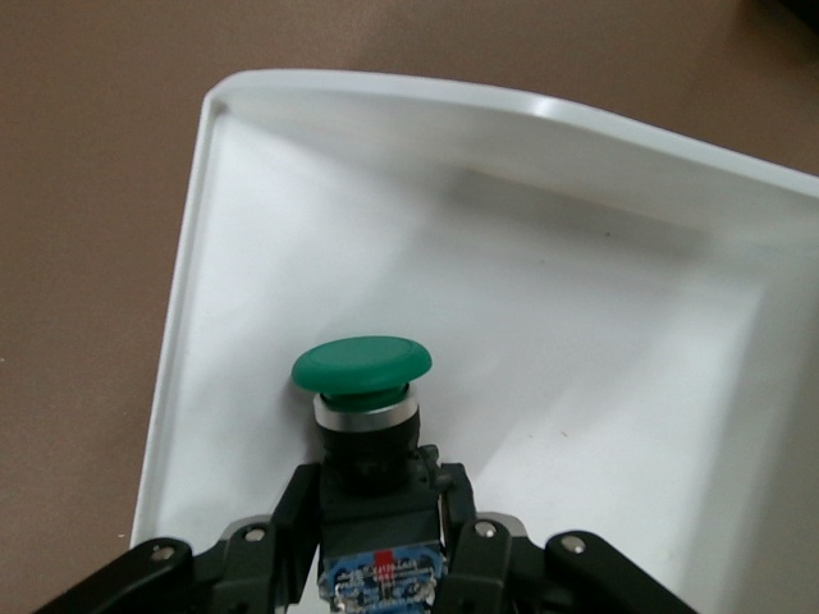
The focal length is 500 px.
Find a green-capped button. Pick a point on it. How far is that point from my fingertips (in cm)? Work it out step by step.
Where the fingertips would meet: pixel (379, 489), depth: about 16.4 cm
Green-capped button: pixel (360, 374), depth: about 14.0 cm
Ahead = object depth - fingertip depth = 14.0 - 16.4 = -2.4 cm
Right of the fingertips: about -0.4 cm
Down from the fingertips: about -4.1 cm
Straight-line distance = sqrt(ahead^2 + right^2 + down^2) = sqrt((-2.4)^2 + (-0.4)^2 + (-4.1)^2) = 4.8 cm
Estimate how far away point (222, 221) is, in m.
0.153
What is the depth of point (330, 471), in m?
0.154
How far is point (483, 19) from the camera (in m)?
0.229
